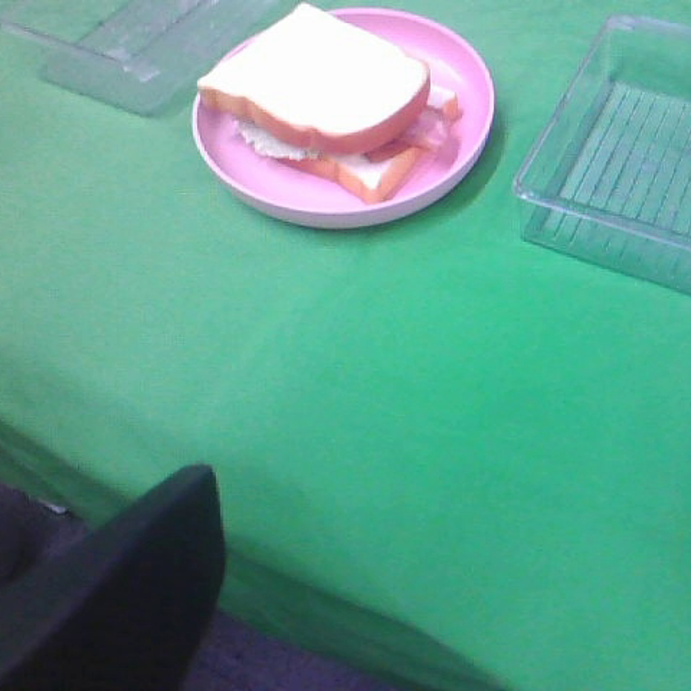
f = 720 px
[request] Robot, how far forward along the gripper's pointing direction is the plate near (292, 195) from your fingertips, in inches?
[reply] That'd be 14.9 in.
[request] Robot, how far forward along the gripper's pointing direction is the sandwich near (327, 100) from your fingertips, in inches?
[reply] That'd be 15.0 in.
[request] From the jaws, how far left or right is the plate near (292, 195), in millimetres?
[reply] Probably 97 mm left.
